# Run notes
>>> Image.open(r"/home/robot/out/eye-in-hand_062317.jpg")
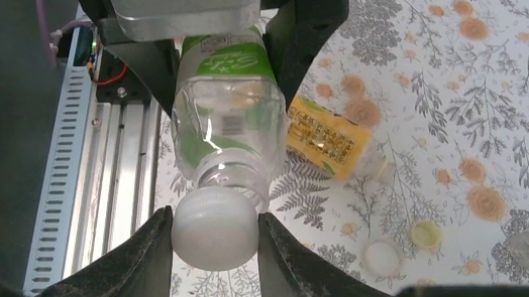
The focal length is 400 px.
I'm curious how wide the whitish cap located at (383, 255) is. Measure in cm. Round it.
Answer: The whitish cap located at (383, 255): about 4 centimeters.
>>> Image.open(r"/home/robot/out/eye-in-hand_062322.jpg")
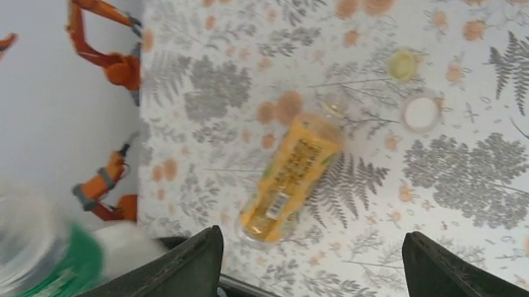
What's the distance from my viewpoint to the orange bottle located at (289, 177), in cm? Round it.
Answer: I'd estimate 45 centimeters.
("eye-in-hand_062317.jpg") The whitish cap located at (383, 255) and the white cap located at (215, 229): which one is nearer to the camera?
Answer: It's the white cap.
